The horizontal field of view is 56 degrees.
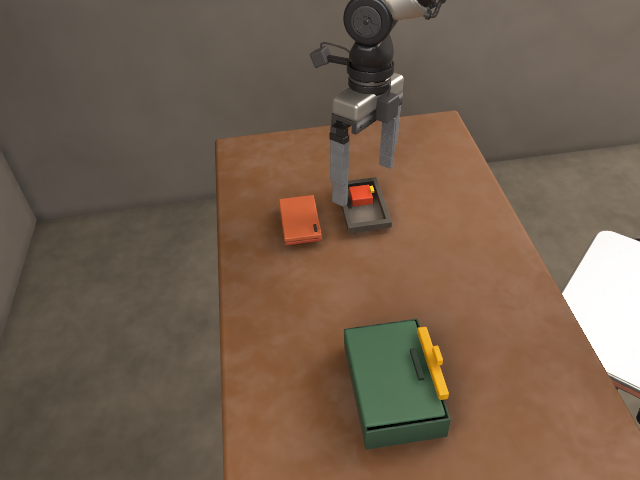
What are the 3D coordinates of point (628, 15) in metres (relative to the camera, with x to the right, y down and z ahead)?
(1.048, -0.763, 2.025)

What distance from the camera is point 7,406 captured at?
5.550ft

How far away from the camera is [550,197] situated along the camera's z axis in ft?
7.281

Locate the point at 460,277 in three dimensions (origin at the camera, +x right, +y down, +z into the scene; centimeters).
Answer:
(21.1, 5.6, 89.6)

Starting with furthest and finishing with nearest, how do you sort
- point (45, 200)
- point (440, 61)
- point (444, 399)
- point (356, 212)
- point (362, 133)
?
point (45, 200)
point (440, 61)
point (362, 133)
point (356, 212)
point (444, 399)

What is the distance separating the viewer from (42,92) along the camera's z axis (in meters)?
1.919

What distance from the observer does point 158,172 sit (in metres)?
2.195

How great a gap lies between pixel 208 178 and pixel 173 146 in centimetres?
18.7

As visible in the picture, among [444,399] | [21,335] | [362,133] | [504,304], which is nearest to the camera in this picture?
[444,399]

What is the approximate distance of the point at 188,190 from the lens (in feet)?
7.452

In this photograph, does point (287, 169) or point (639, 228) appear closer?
point (287, 169)

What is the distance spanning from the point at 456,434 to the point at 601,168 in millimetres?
1931

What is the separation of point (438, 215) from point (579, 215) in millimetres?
1362

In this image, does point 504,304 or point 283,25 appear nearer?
point 504,304

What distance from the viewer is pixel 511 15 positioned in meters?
1.965

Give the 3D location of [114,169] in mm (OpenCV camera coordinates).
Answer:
(-744, -255, 2159)

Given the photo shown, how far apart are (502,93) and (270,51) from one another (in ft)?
2.828

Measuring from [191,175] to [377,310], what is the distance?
59.75 inches

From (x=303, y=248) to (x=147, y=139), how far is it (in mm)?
1328

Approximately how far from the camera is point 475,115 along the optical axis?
222.0 cm

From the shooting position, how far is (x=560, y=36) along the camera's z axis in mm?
2044

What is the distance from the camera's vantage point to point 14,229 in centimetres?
206.5

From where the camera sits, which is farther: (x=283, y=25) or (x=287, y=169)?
(x=283, y=25)
